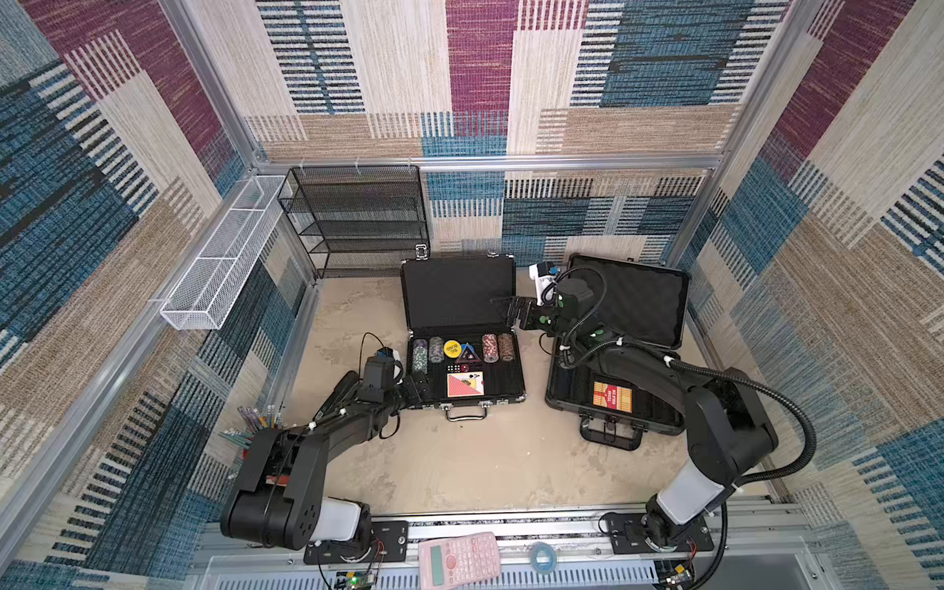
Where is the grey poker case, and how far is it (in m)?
(613, 402), 0.904 m
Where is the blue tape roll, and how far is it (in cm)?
(543, 556), 73.9 cm
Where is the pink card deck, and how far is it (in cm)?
(459, 384), 94.5 cm
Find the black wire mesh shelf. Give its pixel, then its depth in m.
(356, 218), 1.116 m
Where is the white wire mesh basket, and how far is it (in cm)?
(201, 299), 71.3 cm
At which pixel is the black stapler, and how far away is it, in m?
(343, 390), 0.902 m
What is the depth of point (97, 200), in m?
0.56
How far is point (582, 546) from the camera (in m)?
0.75
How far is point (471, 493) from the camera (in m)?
0.81
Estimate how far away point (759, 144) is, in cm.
86.4
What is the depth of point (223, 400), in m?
0.84
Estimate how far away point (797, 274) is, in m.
0.76
